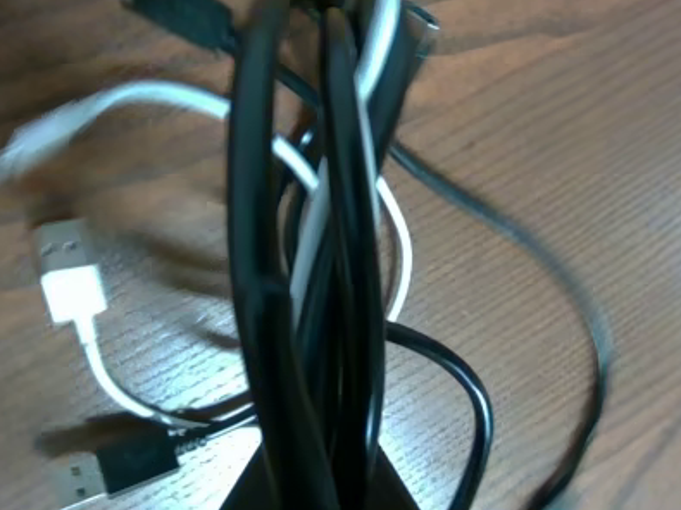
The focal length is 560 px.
Can you tell how far the spot at pixel (x=147, y=192) is from the camera?
The depth is 0.159 m.
From where this photo was taken, how far away is the spot at pixel (x=111, y=124)?
Depth: 0.153 m.
I want to know how far the spot at pixel (x=668, y=7) is from the camera.
The camera is 0.225 m from the spot at pixel (x=668, y=7).
In this picture, how far from the camera is the spot at pixel (x=502, y=405)?
About 0.222 m.
Which sits further from the lens, the spot at pixel (x=216, y=286) or the spot at pixel (x=511, y=450)?
That would be the spot at pixel (x=511, y=450).
Estimate how far from the lens the spot at pixel (x=52, y=454) is.
Roughly 0.159 m.
Please estimate how far the spot at pixel (x=511, y=450) lies from the spot at pixel (x=668, y=7).
Best guess: 0.187 m.
Determine the distance from the spot at pixel (x=147, y=192) to the spot at pixel (x=111, y=124).
The distance is about 0.021 m.
